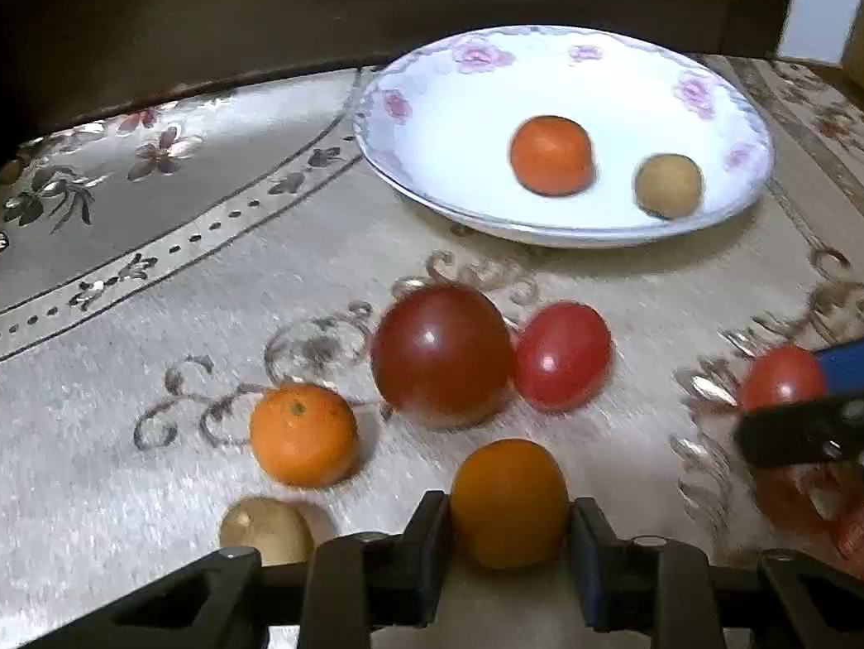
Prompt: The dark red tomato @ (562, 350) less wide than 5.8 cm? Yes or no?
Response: yes

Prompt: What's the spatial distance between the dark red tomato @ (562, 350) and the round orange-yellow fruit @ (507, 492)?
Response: approximately 5.5 cm

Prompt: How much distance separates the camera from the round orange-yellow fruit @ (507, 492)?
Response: approximately 13.9 cm

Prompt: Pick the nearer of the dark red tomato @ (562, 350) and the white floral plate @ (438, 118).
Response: the dark red tomato

